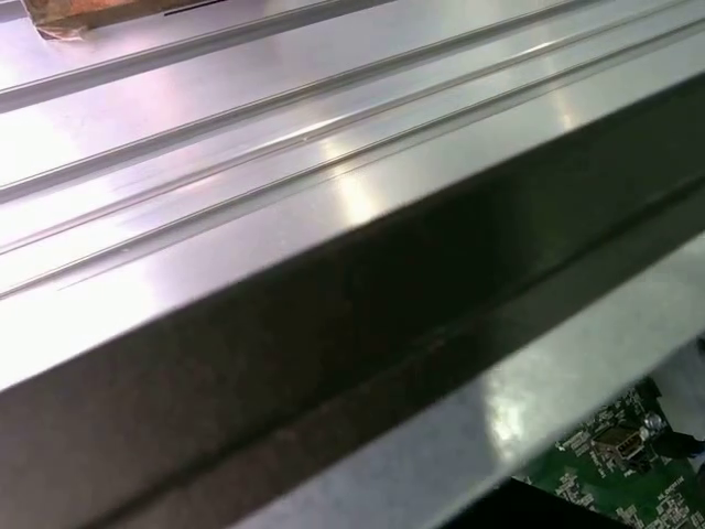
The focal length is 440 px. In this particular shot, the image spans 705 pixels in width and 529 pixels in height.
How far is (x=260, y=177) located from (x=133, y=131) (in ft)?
0.184

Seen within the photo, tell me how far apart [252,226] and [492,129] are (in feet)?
0.436

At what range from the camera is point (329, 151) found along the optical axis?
0.675ft

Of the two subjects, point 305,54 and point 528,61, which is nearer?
point 305,54

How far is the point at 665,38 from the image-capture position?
0.842ft

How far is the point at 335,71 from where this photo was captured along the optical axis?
212mm

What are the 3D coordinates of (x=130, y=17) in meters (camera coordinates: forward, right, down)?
(0.194, -0.099, -0.114)

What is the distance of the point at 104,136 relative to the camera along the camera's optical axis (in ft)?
0.596

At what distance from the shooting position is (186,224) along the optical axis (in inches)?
7.32

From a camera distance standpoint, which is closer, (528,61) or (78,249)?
(78,249)

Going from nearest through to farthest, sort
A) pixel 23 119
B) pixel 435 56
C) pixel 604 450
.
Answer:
1. pixel 23 119
2. pixel 604 450
3. pixel 435 56

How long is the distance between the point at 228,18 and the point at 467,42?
12.3 cm

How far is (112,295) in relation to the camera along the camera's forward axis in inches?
6.89

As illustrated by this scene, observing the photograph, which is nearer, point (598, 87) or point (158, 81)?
point (158, 81)

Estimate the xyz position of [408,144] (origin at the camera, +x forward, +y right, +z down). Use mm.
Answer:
(214, 28, -62)

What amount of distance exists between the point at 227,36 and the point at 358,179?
0.295 feet

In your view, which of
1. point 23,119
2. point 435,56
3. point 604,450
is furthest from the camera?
point 435,56

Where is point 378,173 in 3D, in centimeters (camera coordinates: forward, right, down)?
(20.8, 1.3, -4.6)

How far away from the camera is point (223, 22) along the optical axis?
0.665 feet

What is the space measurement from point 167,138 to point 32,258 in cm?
7.3

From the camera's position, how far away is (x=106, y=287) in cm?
17.5

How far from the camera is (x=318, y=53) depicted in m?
0.211

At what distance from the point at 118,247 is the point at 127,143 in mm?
45
